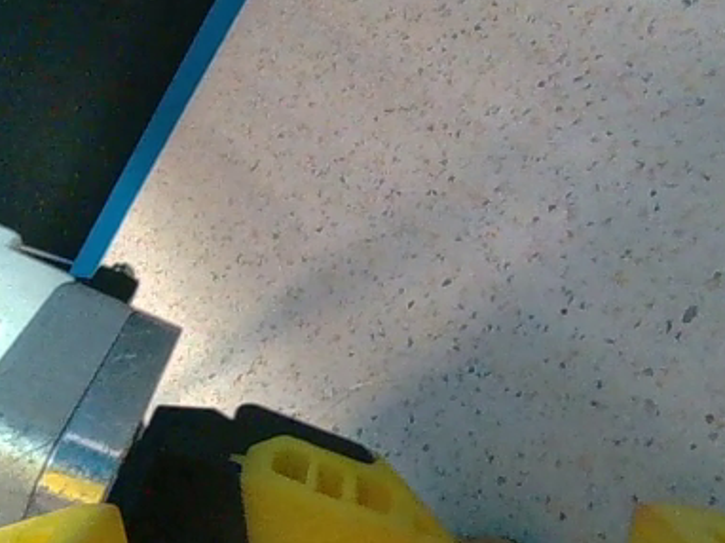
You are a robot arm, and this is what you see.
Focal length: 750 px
Range to the spot at column 336, row 251?
1. 175 millimetres
2. 337 millimetres
3. 91 millimetres
=> 2
Please tell me the depth of the spot at column 316, row 80 as seen from the camera.
1. 656 millimetres
2. 399 millimetres
=> 2
How far is the spot at column 99, row 90 to the spot at column 21, row 469?
1. 996 millimetres
2. 506 millimetres
3. 256 millimetres
4. 1963 millimetres
=> 2
